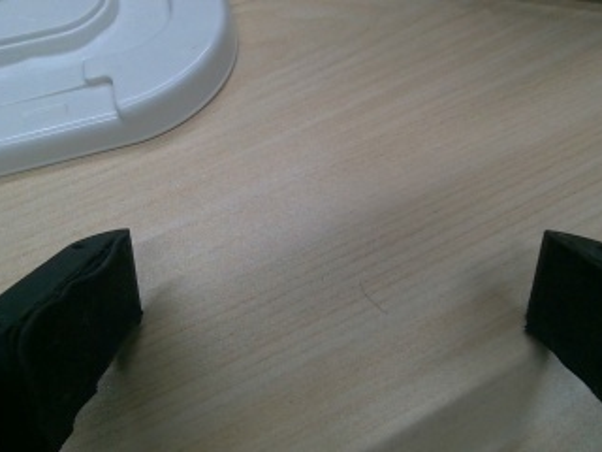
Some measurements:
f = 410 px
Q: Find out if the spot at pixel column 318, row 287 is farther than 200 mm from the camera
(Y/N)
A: N
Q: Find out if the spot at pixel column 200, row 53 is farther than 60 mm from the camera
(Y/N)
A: Y
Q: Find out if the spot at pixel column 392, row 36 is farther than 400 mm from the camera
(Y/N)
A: N
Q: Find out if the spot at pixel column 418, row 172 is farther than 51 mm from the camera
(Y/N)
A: Y
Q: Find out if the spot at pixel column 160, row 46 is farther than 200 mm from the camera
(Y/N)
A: N
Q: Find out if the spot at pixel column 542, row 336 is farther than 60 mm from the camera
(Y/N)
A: Y
